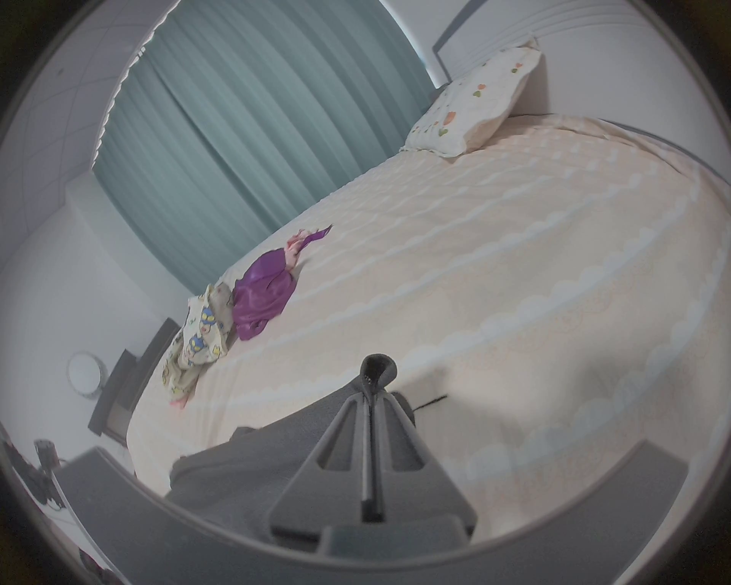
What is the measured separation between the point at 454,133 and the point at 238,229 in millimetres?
1823

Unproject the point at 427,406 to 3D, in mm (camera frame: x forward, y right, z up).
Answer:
(109, 39, -71)

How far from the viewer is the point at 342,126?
3.520ft

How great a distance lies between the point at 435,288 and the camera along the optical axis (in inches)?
6.74

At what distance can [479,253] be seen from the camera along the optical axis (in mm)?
170

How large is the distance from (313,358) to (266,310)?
0.159 meters

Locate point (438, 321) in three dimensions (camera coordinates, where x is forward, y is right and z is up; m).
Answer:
(0.147, 0.057, -0.022)

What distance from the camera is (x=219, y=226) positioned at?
1524 millimetres

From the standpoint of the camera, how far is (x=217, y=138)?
103.0 cm

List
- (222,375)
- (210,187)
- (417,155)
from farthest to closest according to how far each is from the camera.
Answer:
(210,187) > (417,155) > (222,375)

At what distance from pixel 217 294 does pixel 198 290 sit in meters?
2.547

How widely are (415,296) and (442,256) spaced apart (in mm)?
56

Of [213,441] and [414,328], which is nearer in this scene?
[414,328]

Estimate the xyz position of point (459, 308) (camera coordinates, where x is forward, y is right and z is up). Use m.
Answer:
(0.144, 0.073, -0.012)

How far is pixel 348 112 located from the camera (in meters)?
1.009

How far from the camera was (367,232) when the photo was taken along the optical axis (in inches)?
13.36

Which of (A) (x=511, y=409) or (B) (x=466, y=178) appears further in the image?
(B) (x=466, y=178)

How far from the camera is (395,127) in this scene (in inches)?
43.07

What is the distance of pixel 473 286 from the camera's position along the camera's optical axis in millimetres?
149

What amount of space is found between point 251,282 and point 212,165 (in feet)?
5.467

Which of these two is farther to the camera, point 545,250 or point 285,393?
point 285,393

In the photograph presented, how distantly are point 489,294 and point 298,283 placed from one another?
302mm

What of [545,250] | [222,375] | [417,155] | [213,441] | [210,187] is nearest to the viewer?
[545,250]
